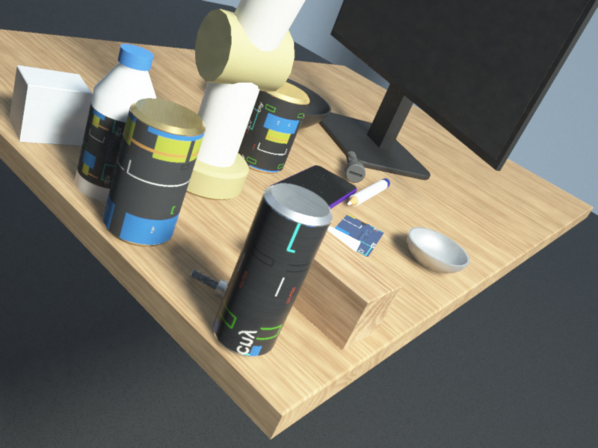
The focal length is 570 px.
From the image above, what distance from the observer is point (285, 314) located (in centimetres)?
43.6

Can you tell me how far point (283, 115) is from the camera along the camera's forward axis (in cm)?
71.7

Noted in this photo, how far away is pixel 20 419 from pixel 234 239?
0.941m

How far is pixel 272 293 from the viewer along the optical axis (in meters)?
0.412

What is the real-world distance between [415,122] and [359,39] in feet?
0.993

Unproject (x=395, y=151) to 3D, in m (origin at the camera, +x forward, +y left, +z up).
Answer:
(1.036, -0.176, 0.133)

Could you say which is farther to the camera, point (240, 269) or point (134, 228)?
point (134, 228)

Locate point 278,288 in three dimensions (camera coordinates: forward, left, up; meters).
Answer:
(0.411, 0.015, -0.047)

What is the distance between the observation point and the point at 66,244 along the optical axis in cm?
180.2

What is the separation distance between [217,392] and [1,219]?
90.2cm

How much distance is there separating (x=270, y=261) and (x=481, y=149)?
486 millimetres

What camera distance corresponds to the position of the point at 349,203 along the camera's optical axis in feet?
2.483

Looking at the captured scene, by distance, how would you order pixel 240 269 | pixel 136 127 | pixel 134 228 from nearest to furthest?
pixel 240 269 < pixel 136 127 < pixel 134 228

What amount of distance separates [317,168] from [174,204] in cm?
35.1

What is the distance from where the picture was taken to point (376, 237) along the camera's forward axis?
71.9 centimetres

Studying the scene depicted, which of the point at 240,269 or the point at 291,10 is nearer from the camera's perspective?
the point at 240,269

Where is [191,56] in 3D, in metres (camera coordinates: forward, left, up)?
(1.112, 0.211, 0.330)

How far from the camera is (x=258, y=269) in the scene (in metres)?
0.406

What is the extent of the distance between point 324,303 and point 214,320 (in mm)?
102

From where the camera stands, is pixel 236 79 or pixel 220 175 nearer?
pixel 236 79

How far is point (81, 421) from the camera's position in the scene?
1.290m

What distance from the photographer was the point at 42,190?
1.859 feet

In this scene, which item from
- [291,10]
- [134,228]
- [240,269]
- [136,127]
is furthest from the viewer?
[291,10]
